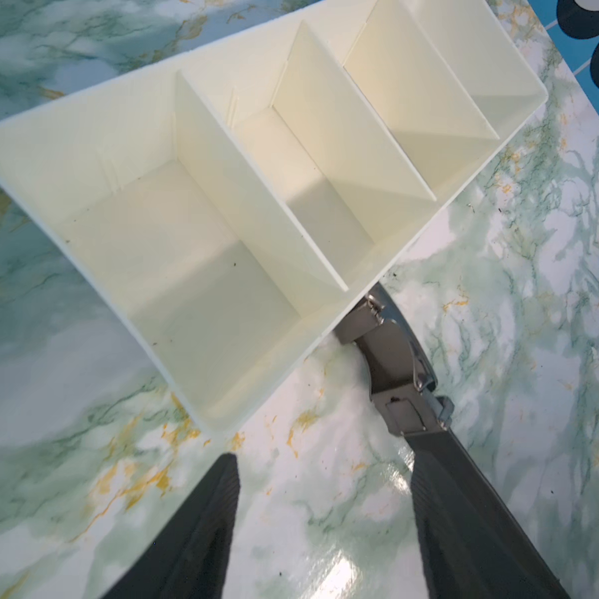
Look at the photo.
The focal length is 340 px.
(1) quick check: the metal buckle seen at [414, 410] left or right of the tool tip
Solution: right
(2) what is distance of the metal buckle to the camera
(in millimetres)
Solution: about 187 millimetres
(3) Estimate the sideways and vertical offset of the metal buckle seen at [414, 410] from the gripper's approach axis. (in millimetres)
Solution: right: 54 millimetres, down: 55 millimetres
